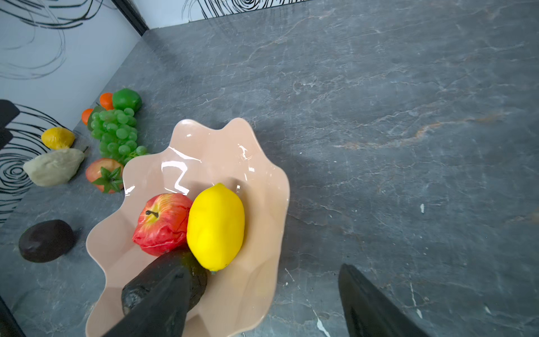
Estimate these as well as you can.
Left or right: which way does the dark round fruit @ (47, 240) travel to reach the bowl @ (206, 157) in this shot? Right
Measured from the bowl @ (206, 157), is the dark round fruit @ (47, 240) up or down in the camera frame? Down
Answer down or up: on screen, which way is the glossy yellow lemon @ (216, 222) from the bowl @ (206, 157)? Down
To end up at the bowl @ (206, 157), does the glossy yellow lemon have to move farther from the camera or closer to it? Farther
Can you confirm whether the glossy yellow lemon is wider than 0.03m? Yes
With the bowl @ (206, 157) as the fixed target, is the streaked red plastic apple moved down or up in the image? Up
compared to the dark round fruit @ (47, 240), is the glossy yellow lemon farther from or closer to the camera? Closer
